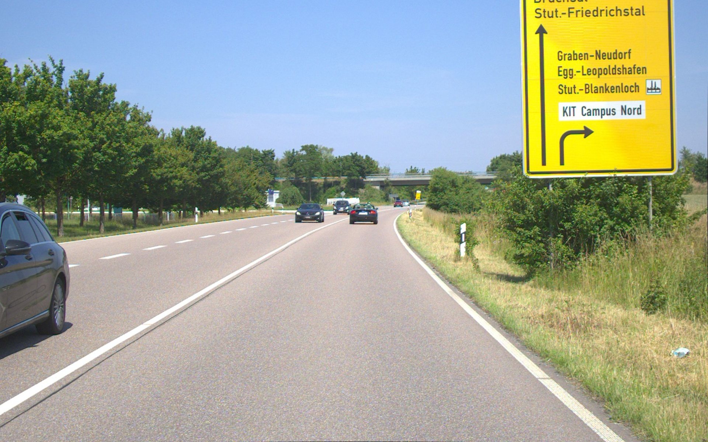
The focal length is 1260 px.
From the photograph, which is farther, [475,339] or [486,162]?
[486,162]

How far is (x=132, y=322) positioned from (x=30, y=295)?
2.91m

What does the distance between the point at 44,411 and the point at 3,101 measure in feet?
151

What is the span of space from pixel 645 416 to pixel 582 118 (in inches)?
576

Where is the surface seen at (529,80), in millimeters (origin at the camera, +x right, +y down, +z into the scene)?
(3190, -2429, 22661)

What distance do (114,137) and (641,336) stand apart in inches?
2088

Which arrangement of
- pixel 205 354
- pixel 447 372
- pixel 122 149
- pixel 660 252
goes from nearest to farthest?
1. pixel 447 372
2. pixel 205 354
3. pixel 660 252
4. pixel 122 149

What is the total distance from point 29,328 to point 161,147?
63.4 metres

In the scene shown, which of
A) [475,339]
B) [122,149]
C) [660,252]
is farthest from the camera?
[122,149]

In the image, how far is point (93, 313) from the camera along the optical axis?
15174 mm

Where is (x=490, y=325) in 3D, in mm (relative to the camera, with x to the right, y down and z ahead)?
(1693, 1319, 15420)

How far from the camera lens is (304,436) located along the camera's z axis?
8065 mm

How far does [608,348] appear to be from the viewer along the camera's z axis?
40.6ft

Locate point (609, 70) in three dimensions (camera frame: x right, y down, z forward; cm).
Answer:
(463, -260, 2268)

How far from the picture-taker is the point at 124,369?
36.5 feet

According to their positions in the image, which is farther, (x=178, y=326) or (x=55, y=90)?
(x=55, y=90)

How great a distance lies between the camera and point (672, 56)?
891 inches

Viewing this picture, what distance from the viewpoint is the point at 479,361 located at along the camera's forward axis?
38.9ft

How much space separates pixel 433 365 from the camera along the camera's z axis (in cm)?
1154

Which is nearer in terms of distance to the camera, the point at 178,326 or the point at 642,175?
the point at 178,326

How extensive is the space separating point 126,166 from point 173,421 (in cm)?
5756

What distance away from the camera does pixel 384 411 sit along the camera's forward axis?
9.09 m

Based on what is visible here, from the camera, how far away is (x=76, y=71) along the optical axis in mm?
65827
